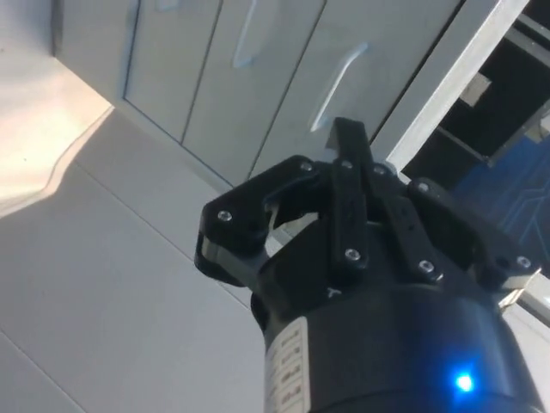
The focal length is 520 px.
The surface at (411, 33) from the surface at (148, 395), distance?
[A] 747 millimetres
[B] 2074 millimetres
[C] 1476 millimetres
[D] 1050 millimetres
[D]
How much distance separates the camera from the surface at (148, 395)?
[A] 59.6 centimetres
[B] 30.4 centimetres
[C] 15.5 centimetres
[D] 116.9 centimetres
[D]
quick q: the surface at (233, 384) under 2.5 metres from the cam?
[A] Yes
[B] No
[A]
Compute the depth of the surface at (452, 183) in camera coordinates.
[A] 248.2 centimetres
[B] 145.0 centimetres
[A]
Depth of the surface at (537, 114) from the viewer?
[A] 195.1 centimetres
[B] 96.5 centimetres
[A]
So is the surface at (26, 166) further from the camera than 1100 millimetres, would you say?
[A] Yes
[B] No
[B]
